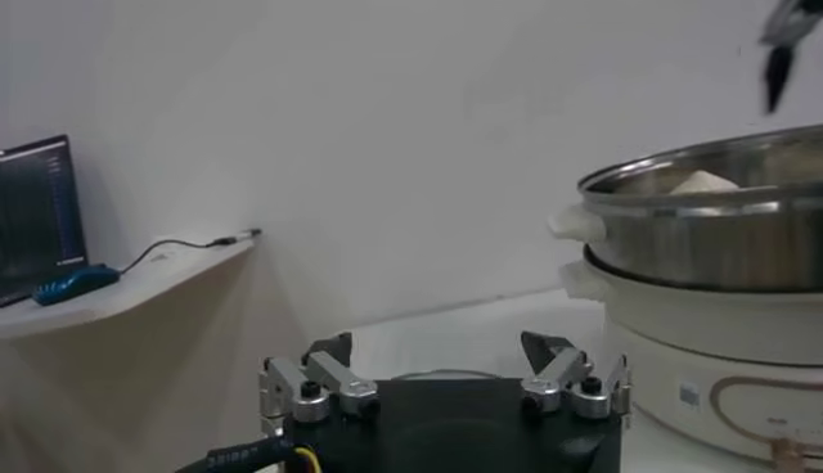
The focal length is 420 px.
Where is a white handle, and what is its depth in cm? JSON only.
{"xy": [575, 224], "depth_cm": 38.8}
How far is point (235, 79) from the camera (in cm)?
72.9
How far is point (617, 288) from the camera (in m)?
0.371
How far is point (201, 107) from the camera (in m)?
0.745
